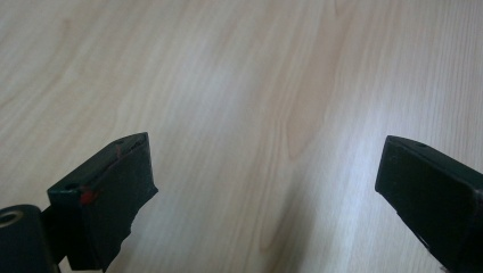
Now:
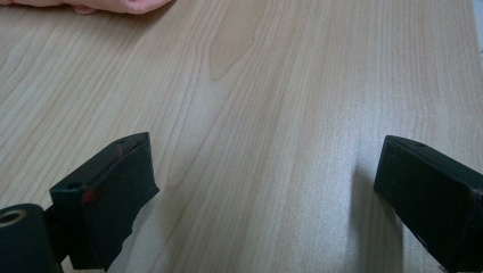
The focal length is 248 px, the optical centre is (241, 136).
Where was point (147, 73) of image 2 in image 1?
[236, 143]
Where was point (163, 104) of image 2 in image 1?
[252, 174]
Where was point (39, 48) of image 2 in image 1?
[141, 106]
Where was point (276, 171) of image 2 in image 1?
[341, 242]
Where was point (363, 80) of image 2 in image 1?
hidden
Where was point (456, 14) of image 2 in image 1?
out of view
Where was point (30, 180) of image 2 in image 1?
[157, 230]
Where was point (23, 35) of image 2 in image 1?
[125, 92]
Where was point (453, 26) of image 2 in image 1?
out of view
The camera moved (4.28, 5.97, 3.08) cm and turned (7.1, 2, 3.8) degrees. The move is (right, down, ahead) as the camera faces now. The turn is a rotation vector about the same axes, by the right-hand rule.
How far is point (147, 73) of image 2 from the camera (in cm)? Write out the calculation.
In image 1: (236, 143)
Lens distortion: small
With the camera's turn undone = (236, 143) rotated by (-7.1, -2, -3.8) degrees = (229, 175)
Disparity in y = 175 - 73 = 102 px
Pixels from centre = 175 - 136 = 39 px
Depth = (focal length * move down - pixels from centre * move ahead) / disparity = (248 * 5.97 - 39 * 3.08) / 102 = (1480.56 - 120.12) / 102 = 1360.44 / 102 = 13.3 cm
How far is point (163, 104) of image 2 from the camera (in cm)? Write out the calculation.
In image 1: (252, 174)
Lens distortion: small
With the camera's turn undone = (252, 174) rotated by (-7.1, -2, -3.8) degrees = (247, 206)
Disparity in y = 206 - 104 = 102 px
Pixels from centre = 206 - 136 = 70 px
Depth = (focal length * move down - pixels from centre * move ahead) / disparity = (248 * 5.97 - 70 * 3.08) / 102 = (1480.56 - 215.6) / 102 = 1264.96 / 102 = 12.4 cm
